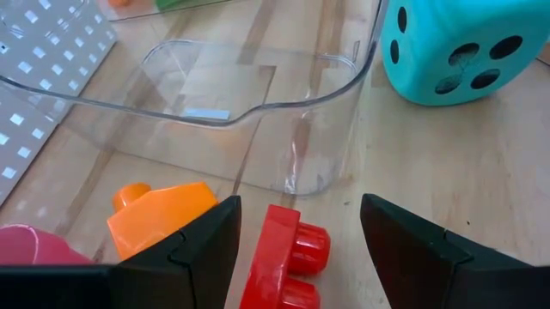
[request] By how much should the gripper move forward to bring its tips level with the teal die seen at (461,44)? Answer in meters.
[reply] 0.084 m.
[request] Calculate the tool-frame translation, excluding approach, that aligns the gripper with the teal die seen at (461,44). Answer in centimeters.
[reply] Right: 10.1 cm and up: 6.3 cm.
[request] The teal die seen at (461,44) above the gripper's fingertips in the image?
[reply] Yes.
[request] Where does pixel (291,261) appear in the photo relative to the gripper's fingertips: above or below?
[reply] Below.
